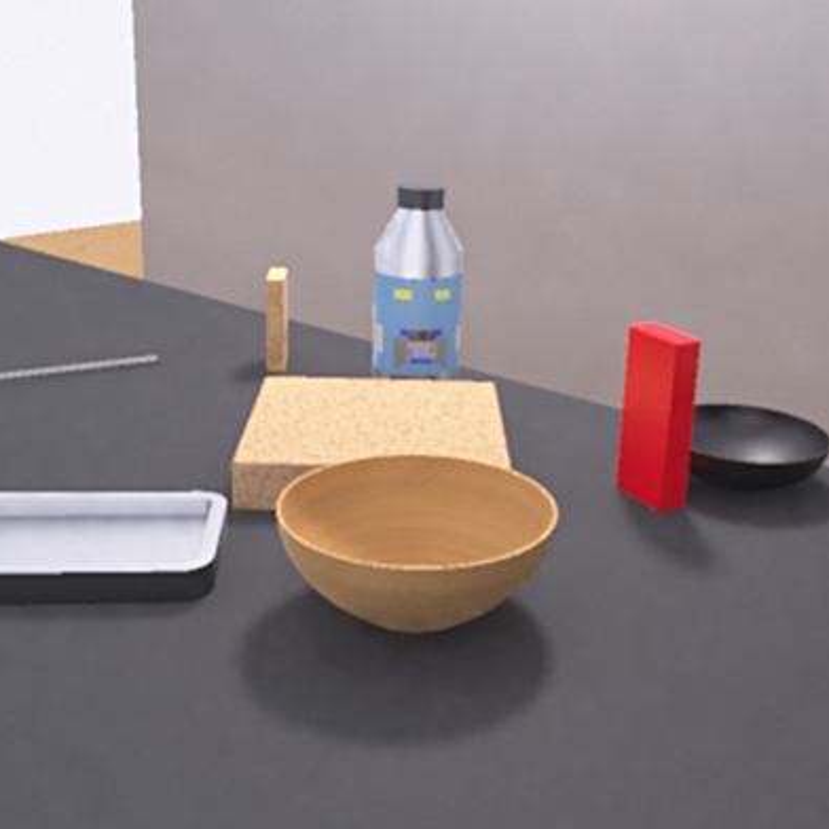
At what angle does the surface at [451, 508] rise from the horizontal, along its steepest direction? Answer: Roughly 55 degrees
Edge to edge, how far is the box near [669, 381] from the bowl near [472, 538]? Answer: Roughly 99 millimetres
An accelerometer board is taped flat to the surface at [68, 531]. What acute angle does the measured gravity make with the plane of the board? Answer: Roughly 90 degrees
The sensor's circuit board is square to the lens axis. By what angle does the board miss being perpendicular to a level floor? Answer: Roughly 20 degrees
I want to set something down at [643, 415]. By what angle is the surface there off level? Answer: Roughly 90 degrees
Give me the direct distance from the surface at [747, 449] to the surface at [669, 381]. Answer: Roughly 117 millimetres
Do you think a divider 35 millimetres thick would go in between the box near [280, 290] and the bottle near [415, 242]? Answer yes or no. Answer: Yes
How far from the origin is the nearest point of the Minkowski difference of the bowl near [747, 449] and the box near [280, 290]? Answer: Roughly 265 millimetres
